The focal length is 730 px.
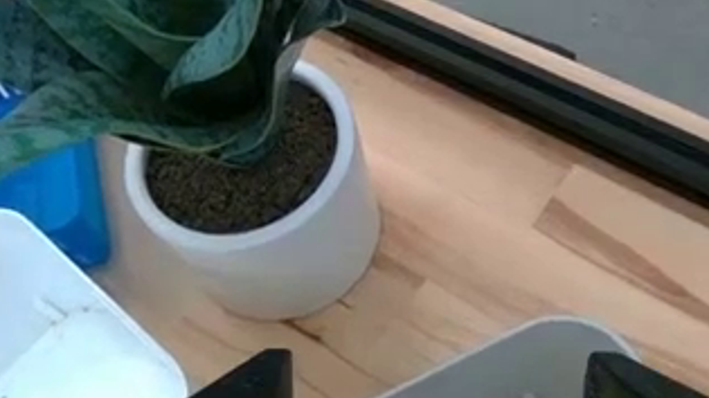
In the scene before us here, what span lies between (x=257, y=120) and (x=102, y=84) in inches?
1.93

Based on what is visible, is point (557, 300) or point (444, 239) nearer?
point (557, 300)

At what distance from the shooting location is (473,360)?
233mm

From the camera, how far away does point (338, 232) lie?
0.979ft

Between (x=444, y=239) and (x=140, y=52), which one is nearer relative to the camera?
(x=140, y=52)

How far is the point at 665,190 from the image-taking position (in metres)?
0.333

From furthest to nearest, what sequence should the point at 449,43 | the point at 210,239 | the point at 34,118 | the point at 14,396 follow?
the point at 449,43, the point at 14,396, the point at 210,239, the point at 34,118

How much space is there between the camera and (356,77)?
40.0 centimetres

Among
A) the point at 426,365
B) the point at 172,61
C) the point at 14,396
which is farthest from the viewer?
the point at 14,396

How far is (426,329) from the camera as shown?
1.048 ft

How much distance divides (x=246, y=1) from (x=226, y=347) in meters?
0.201

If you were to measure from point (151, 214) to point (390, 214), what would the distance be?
117 millimetres

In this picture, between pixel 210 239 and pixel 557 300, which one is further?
pixel 557 300

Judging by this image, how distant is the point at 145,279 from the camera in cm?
35.9

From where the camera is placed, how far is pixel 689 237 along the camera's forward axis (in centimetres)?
31.9

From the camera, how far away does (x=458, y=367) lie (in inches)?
9.08

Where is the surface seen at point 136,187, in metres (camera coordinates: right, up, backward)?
(-0.086, 0.004, -0.292)

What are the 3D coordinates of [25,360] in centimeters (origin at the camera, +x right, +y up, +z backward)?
(-15.5, -7.7, -34.3)

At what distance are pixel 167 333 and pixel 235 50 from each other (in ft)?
0.660

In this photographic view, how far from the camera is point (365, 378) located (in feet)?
1.025

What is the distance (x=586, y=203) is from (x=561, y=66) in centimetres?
7.9

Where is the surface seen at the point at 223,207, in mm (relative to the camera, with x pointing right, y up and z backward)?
(-50, -4, -286)
